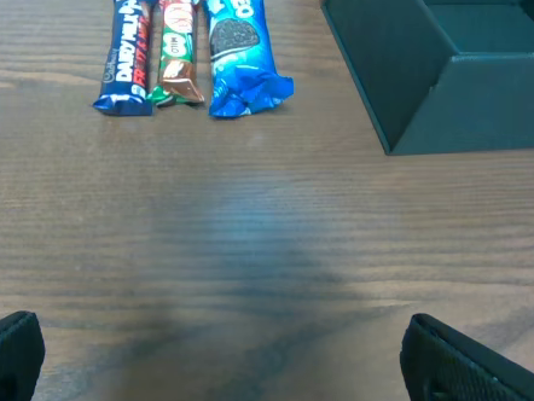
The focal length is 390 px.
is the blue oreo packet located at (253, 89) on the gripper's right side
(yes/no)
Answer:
yes
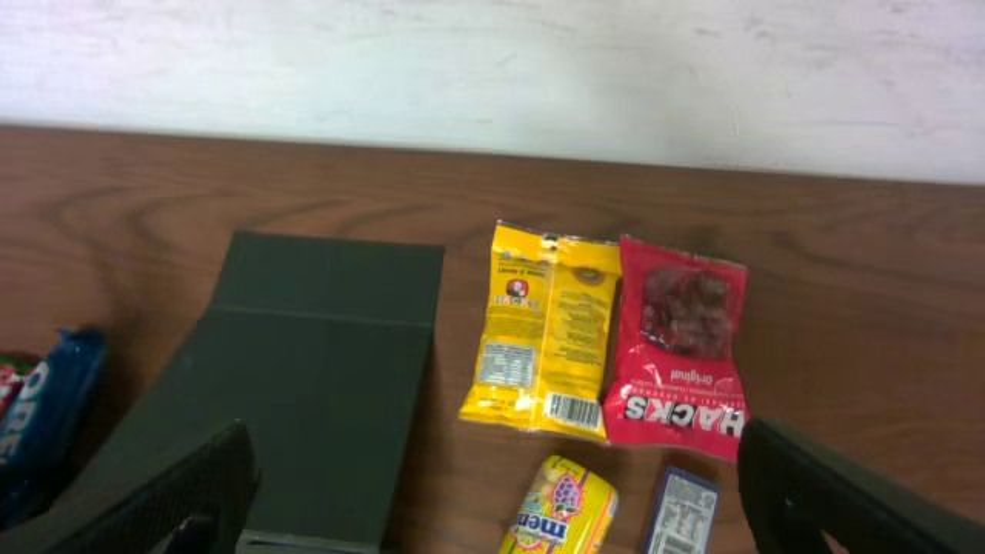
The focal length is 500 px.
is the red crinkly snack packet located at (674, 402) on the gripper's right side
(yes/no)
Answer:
yes
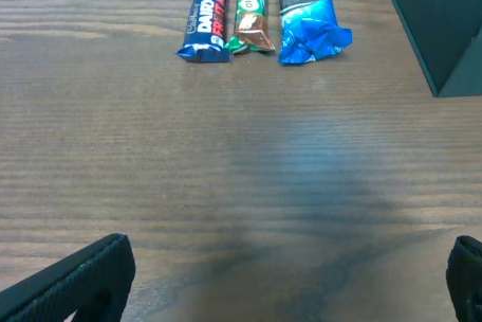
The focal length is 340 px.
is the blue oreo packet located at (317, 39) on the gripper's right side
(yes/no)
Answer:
yes
